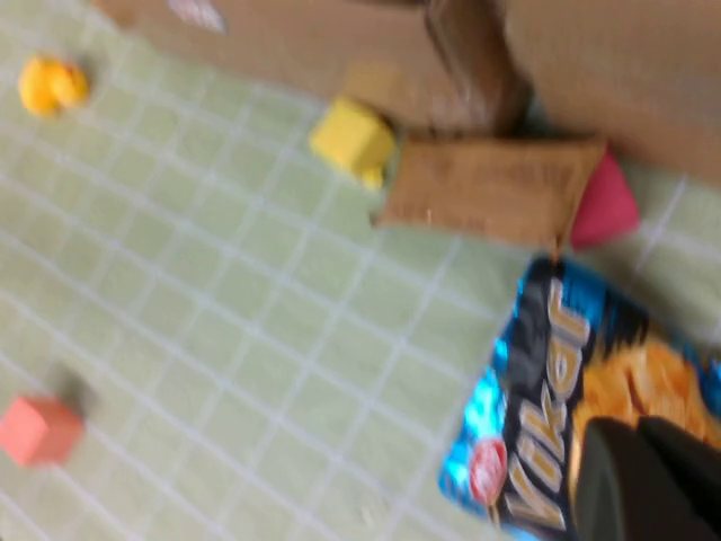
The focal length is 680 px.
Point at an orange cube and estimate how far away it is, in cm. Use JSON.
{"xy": [39, 428], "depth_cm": 47.8}
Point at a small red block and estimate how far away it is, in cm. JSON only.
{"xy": [603, 215], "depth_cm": 37.0}
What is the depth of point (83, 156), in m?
0.559
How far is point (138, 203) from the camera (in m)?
0.524
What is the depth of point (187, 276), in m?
0.491
